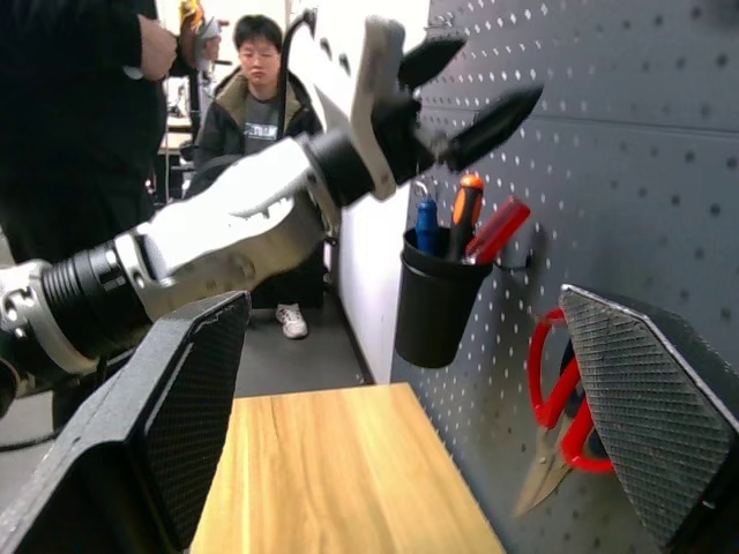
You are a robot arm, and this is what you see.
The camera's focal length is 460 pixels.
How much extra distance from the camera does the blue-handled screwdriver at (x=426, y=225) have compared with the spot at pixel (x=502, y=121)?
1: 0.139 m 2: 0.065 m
1
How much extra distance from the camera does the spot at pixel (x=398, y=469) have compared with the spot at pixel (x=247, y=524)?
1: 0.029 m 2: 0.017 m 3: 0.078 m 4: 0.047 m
3
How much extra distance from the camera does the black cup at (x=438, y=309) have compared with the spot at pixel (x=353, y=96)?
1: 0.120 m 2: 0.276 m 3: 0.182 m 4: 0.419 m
3
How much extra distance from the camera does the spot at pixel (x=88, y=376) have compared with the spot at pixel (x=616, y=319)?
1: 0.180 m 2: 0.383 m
1
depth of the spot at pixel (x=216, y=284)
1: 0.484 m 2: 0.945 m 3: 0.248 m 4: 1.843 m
3
